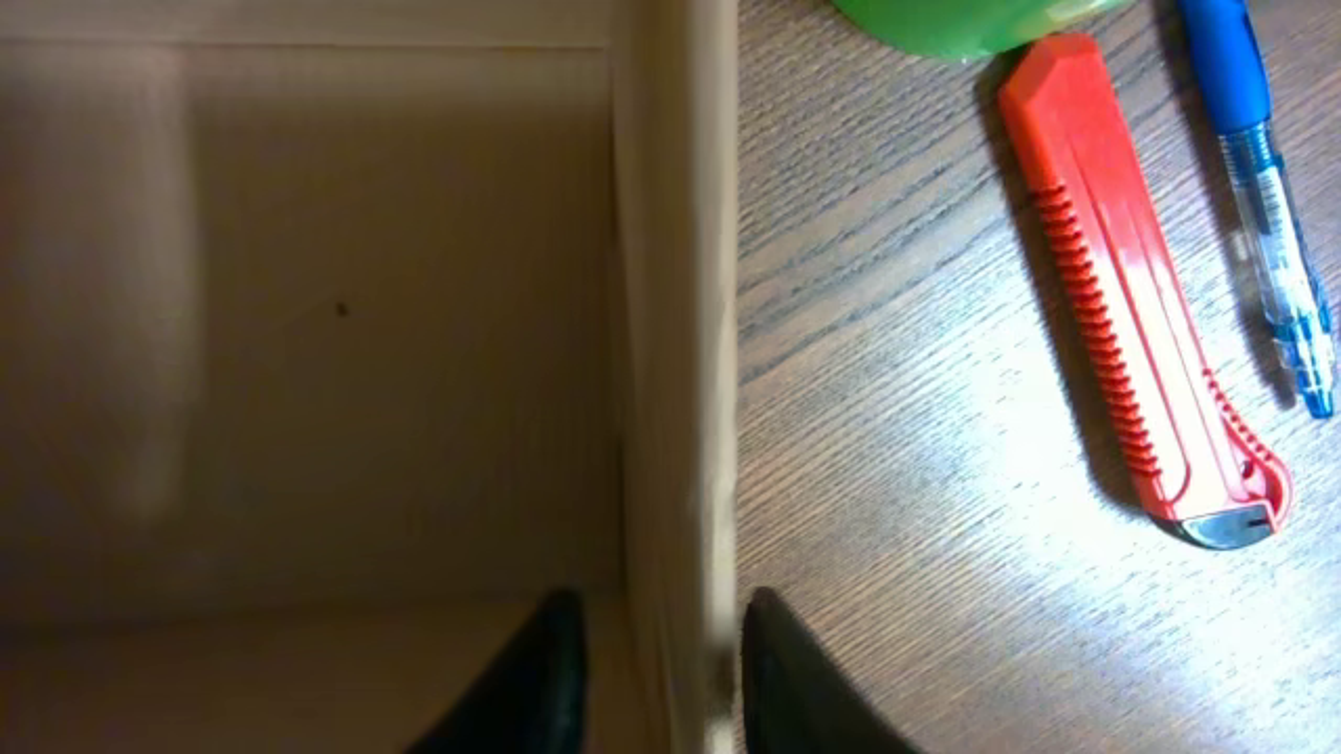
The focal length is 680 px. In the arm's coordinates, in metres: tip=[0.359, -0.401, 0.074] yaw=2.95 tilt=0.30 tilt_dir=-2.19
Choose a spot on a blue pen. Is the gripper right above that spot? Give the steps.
Blue pen: pixel (1226, 59)
Spot straight below the gripper: (631, 460)
Error right in the image ~ 0.144 m
Error up in the image ~ 0.098 m
Image right, in the arm's axes = (cos(yaw), sin(yaw)) = (cos(2.95), sin(2.95)) = (-0.982, 0.190)
Image up, in the arm's axes = (-sin(yaw), cos(yaw)) = (-0.190, -0.982)
Move = error right * image right + error up * image up = 0.144 * (-0.982, 0.190) + 0.098 * (-0.190, -0.982) = (-0.160, -0.069) m
Target = tip + move = (0.359, -0.401) + (-0.160, -0.069) = (0.199, -0.470) m
Distance to move = sqrt((-0.160)**2 + (-0.069)**2) = 0.174 m
Lined up (within 0.02 m)? 0.174 >= 0.02, so no
